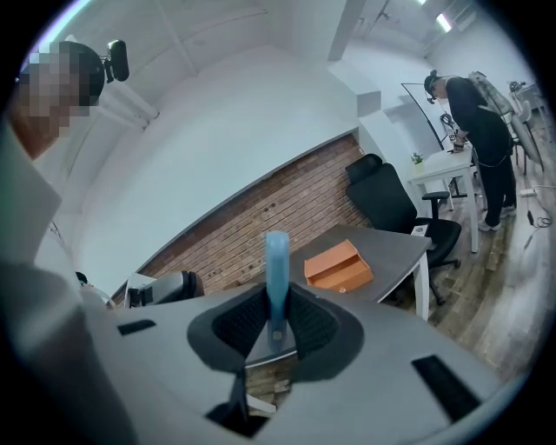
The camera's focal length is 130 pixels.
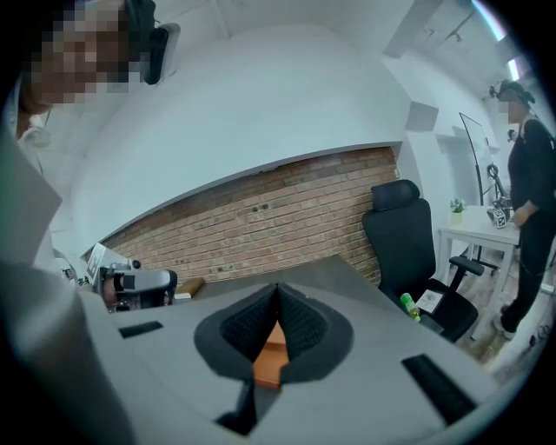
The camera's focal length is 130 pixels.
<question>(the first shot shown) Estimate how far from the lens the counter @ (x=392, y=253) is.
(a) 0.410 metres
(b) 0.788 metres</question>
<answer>(a)</answer>
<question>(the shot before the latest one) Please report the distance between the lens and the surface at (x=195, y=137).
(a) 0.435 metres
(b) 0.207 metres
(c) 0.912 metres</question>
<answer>(c)</answer>
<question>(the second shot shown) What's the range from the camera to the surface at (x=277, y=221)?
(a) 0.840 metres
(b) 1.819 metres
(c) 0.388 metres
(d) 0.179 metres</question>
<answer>(a)</answer>
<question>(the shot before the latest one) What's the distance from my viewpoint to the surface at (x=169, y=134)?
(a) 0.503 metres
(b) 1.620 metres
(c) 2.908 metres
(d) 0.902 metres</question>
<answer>(d)</answer>
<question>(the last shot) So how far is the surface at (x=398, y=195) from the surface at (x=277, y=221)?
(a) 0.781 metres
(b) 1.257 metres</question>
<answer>(a)</answer>
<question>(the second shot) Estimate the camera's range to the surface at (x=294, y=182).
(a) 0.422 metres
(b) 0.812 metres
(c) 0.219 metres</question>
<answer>(b)</answer>
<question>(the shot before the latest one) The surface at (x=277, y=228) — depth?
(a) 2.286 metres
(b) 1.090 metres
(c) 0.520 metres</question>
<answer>(b)</answer>
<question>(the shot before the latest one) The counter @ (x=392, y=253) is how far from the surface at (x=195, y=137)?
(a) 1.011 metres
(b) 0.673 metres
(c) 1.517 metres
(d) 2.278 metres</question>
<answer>(c)</answer>
